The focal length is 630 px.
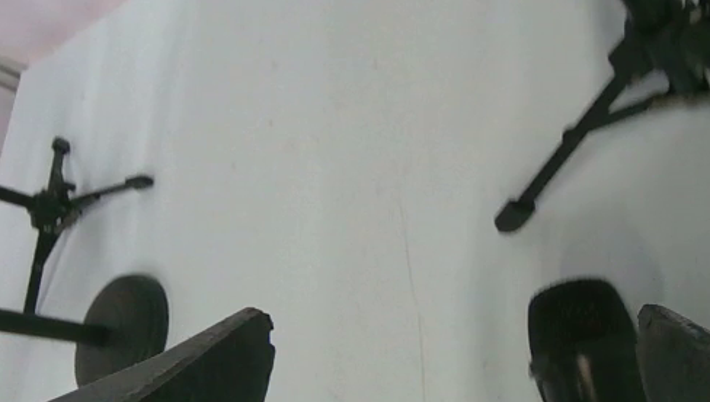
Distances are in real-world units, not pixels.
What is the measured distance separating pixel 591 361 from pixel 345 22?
1.101 feet

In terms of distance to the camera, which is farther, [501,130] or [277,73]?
[277,73]

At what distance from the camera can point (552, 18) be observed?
354 mm

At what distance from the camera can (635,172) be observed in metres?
0.288

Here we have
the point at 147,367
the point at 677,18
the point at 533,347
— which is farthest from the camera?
the point at 533,347

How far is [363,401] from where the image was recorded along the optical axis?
35.5 cm

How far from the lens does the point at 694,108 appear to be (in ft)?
0.912

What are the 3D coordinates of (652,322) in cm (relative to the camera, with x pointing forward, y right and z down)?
(13.0, 6.6, 2.7)

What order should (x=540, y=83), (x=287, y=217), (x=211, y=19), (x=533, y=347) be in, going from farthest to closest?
(x=211, y=19), (x=287, y=217), (x=540, y=83), (x=533, y=347)

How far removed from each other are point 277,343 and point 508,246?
177 mm

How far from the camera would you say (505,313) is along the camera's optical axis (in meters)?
0.311

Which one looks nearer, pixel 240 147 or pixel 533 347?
pixel 533 347

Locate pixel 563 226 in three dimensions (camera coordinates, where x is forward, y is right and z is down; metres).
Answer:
(0.305, 0.106, 0.013)

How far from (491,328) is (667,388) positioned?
0.198 metres

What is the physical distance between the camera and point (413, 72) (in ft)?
1.366

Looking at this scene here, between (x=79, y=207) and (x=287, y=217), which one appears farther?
(x=79, y=207)

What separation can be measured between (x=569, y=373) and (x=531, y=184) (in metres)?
0.102

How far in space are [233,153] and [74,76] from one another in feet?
1.222

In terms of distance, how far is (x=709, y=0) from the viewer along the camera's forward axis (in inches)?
8.75

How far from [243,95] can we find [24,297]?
309 mm

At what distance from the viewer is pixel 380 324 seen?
0.365m

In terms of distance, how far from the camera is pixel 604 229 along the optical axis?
289 millimetres

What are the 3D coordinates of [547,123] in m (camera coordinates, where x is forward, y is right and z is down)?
(0.332, 0.105, -0.042)
